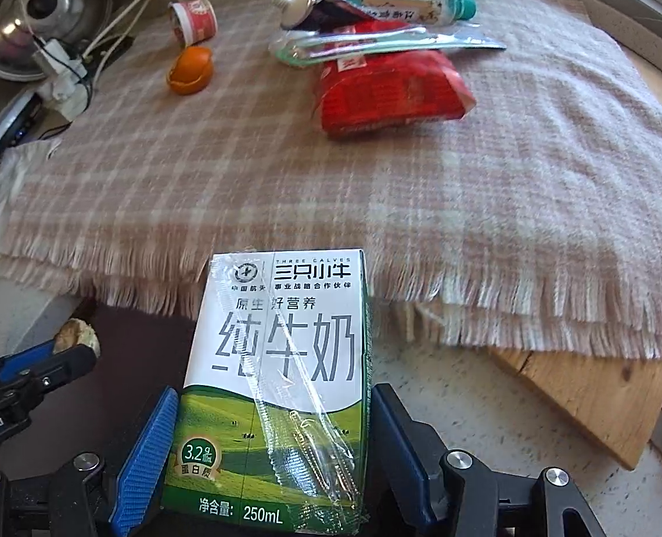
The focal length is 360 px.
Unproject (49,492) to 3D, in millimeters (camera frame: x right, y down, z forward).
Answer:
(-58, 47, 47)

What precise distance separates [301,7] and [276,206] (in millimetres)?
148

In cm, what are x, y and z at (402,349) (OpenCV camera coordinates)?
(3.6, 4.0, 17.4)

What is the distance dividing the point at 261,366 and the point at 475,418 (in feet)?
0.36

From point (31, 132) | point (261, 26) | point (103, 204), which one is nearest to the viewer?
point (103, 204)

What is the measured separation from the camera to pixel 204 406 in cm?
10.4

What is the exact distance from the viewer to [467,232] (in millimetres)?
170

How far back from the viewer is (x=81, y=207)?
257mm

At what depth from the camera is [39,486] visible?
0.166 feet

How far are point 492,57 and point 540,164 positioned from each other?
0.13m

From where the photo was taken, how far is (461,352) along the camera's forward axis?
0.17m

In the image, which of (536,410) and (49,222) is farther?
(49,222)

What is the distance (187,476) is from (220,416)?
0.02m

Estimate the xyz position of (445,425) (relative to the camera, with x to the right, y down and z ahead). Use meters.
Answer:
(0.057, 0.073, 0.155)

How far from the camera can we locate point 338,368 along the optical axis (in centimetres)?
11.1

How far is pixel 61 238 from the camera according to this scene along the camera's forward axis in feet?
0.82

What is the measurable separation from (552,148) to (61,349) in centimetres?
33.9

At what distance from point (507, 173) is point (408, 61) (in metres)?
0.09

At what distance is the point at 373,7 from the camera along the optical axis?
24.5cm

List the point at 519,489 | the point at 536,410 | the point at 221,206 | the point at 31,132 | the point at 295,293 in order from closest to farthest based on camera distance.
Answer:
the point at 519,489, the point at 295,293, the point at 536,410, the point at 221,206, the point at 31,132

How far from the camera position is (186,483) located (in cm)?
8.9

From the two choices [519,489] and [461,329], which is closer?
[519,489]

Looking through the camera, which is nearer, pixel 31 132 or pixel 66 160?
pixel 66 160
